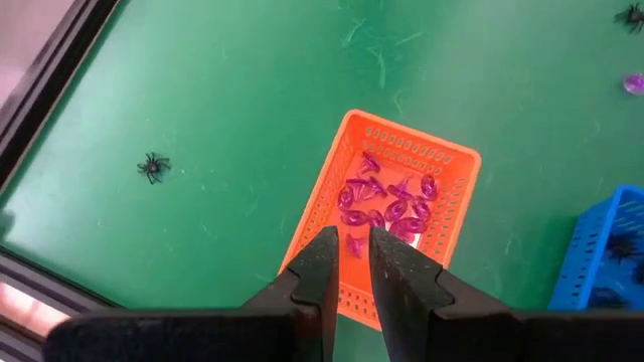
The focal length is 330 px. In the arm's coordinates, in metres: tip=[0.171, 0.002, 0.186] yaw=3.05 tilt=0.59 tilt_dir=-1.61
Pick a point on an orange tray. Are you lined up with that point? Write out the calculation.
Orange tray: pixel (387, 217)
Spot straight below the gripper: (344, 255)
Error right in the picture ≈ 0.040 m
Error up in the picture ≈ 0.033 m
Picture right, in the arm's axes = (cos(yaw), sin(yaw)) = (cos(3.05), sin(3.05)) = (-0.996, 0.091)
Picture up, in the arm's axes = (-sin(yaw), cos(yaw)) = (-0.091, -0.996)
Move = error right * picture right + error up * picture up = 0.040 * (-0.996, 0.091) + 0.033 * (-0.091, -0.996) = (-0.043, -0.029) m
New position = tip + move = (0.171, 0.002) + (-0.043, -0.029) = (0.128, -0.027) m
Length of the move = sqrt((-0.043)^2 + (-0.029)^2) = 0.052 m
Lined up (within 0.02 m)? 0.052 >= 0.02, so no
